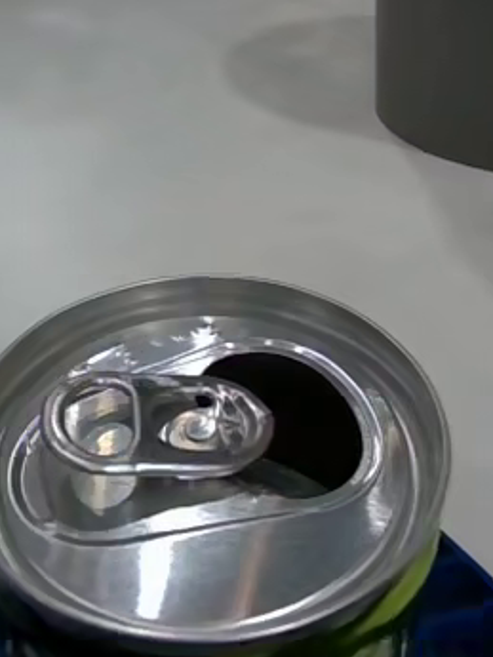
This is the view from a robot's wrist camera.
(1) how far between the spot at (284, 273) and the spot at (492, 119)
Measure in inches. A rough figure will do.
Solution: 5 in
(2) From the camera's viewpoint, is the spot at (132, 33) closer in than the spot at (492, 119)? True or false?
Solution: false
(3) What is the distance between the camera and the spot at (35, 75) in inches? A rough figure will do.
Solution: 18 in
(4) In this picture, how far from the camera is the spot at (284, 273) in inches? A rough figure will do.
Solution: 11 in
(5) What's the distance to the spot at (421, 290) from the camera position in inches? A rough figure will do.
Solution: 11 in
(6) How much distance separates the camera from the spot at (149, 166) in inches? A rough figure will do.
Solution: 14 in
